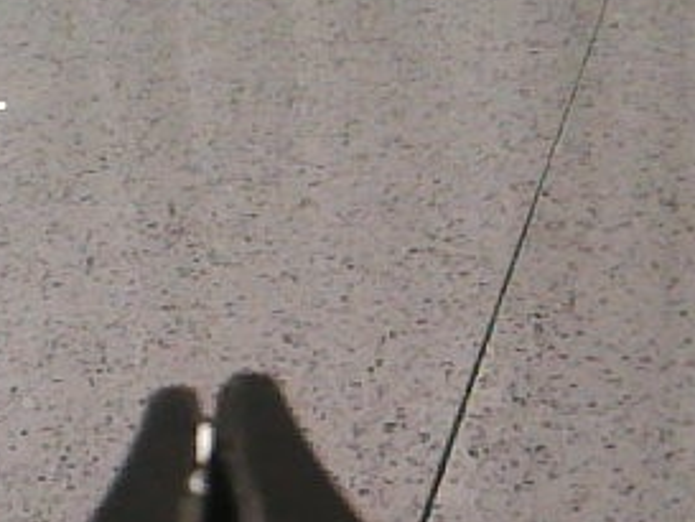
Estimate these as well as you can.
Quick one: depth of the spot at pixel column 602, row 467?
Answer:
Approx. 354 mm
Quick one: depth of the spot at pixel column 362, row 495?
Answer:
Approx. 346 mm
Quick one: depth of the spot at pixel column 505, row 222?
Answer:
Approx. 435 mm
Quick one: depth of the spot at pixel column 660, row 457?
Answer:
Approx. 357 mm
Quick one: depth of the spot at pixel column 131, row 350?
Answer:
Approx. 388 mm
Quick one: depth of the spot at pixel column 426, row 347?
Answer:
Approx. 389 mm
